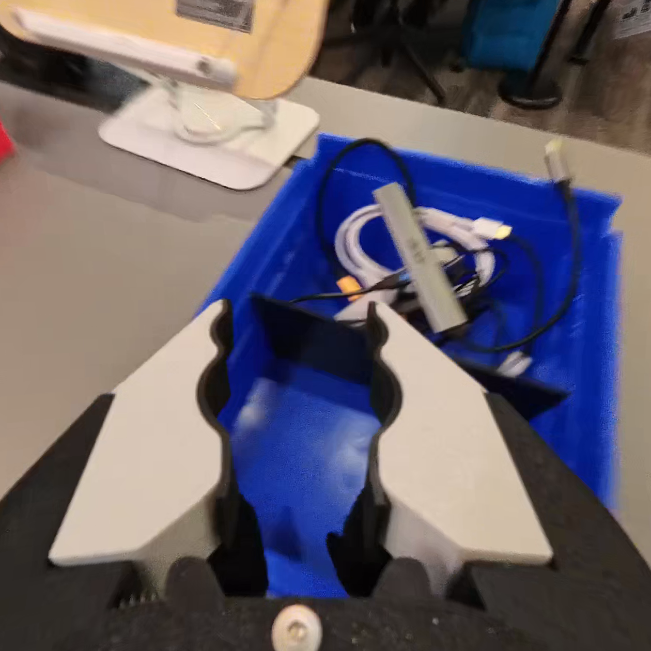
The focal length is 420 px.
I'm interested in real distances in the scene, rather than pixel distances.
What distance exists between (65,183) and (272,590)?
0.46 metres

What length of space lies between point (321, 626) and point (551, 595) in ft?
0.10

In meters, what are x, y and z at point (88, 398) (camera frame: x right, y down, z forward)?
(-0.185, 0.057, 0.310)

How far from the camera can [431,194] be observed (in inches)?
12.95

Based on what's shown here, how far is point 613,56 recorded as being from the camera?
1.96 meters

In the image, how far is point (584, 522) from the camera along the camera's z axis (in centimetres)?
6.7

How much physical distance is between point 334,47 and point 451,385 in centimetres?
207.1

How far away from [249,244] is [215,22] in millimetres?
198

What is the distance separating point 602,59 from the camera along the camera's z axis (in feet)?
6.38

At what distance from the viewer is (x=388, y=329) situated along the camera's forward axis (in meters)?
0.12

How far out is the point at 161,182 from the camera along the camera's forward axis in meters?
0.45

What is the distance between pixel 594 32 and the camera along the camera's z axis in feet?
6.79

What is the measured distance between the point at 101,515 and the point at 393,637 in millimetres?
47

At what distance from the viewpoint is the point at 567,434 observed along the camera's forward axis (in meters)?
0.22

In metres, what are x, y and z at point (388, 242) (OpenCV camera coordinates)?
(0.052, -0.070, 0.369)

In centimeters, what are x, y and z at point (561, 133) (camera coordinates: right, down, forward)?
(87.4, -70.8, 164.9)

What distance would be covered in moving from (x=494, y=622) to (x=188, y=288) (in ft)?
1.18

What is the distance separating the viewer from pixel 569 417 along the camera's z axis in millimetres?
230
